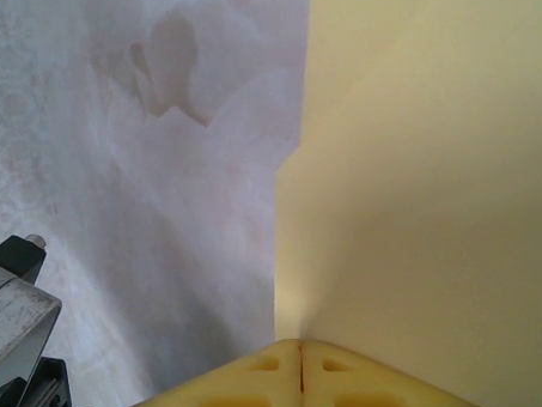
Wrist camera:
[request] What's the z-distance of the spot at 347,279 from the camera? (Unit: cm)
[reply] 8.5 cm
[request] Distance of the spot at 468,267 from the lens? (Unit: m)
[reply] 0.066 m
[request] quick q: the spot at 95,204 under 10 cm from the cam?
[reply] No
